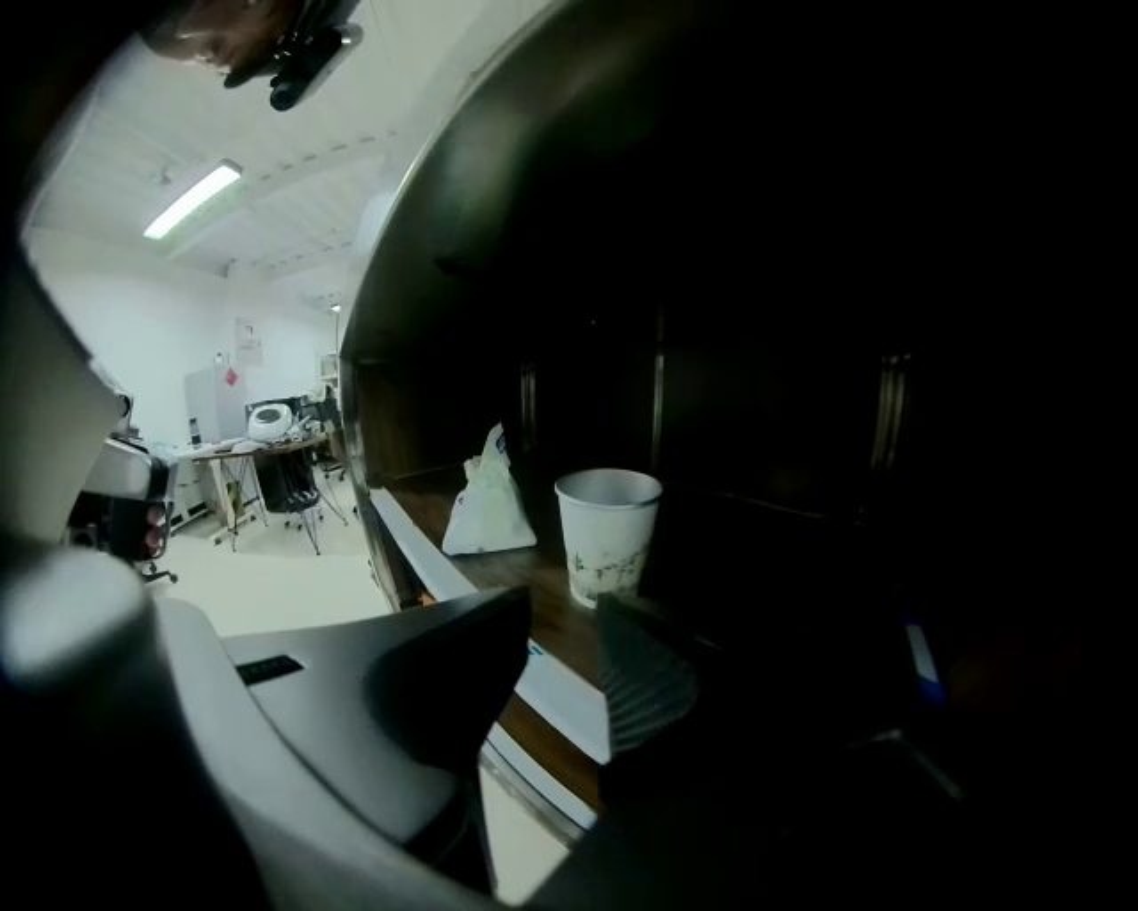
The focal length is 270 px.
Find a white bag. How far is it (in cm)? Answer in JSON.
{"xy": [484, 500], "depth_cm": 23.7}
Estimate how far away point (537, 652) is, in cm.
13.7
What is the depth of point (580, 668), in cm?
12.5
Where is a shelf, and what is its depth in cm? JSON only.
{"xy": [406, 540], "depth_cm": 26.4}
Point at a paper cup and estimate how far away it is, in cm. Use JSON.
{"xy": [609, 536], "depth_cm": 15.0}
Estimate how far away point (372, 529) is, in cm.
43.5
